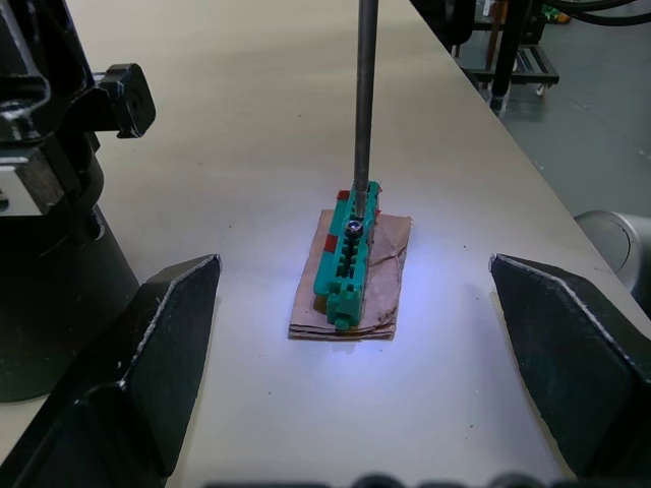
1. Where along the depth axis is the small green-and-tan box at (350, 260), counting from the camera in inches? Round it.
4
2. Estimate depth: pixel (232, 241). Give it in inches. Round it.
5
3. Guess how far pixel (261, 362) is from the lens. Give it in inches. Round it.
4
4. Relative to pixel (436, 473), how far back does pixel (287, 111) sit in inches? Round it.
4
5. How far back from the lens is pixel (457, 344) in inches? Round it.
4
